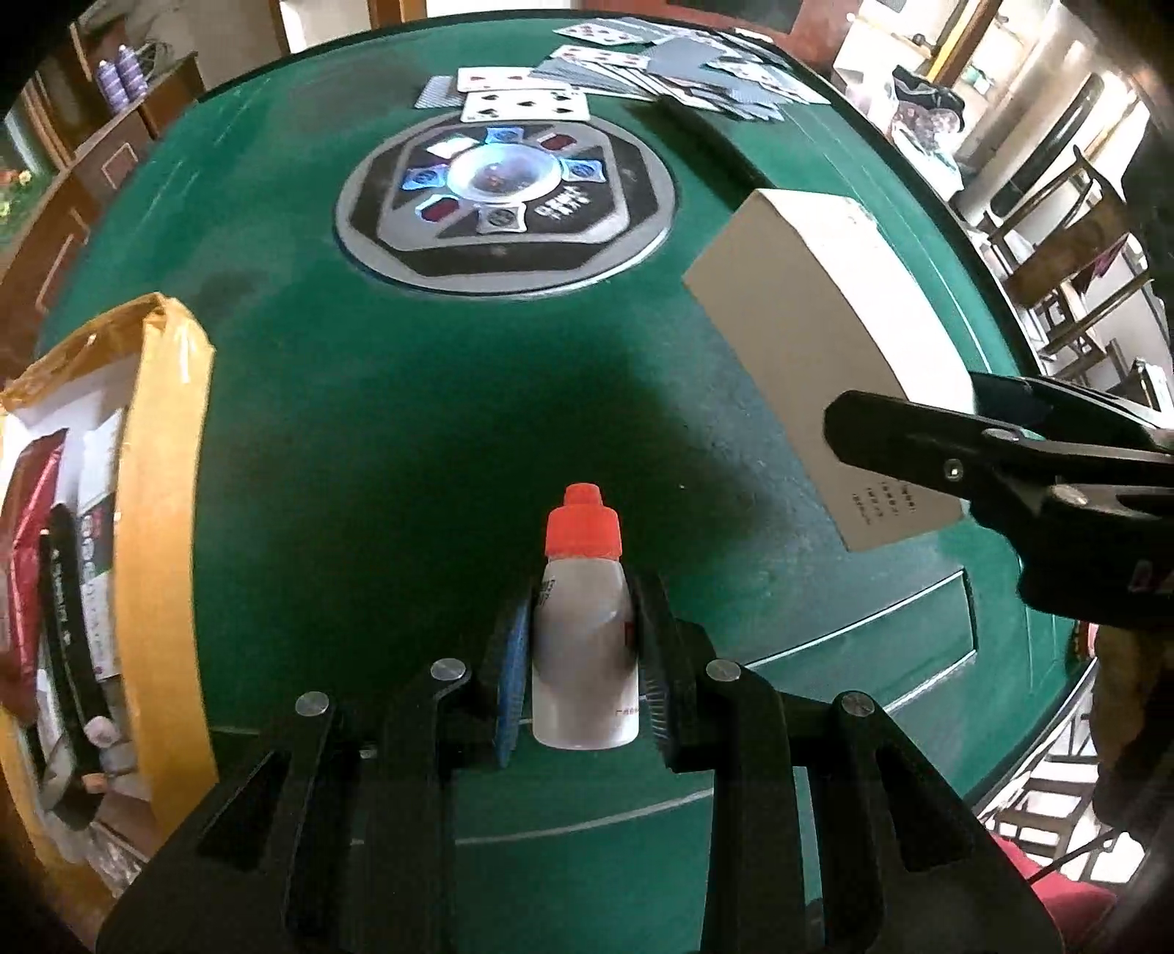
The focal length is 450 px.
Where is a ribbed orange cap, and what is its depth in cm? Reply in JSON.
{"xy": [585, 523], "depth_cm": 11.9}
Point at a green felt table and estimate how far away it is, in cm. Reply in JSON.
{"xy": [412, 439], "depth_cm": 16.0}
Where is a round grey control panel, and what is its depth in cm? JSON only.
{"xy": [507, 213], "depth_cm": 19.8}
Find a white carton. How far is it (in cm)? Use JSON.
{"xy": [821, 344], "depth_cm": 10.2}
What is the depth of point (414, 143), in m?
0.215
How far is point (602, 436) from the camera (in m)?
0.168
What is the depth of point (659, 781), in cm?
13.4
